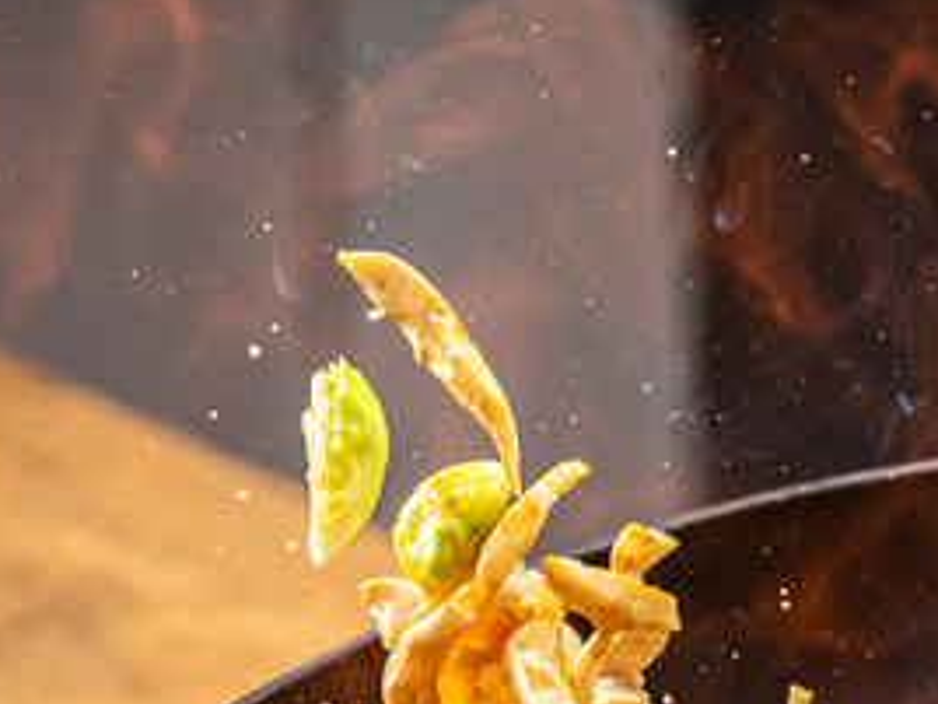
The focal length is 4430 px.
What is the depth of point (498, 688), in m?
0.86
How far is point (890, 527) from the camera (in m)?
0.97
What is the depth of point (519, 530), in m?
0.86
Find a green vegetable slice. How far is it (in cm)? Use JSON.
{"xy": [341, 457], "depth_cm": 85.1}
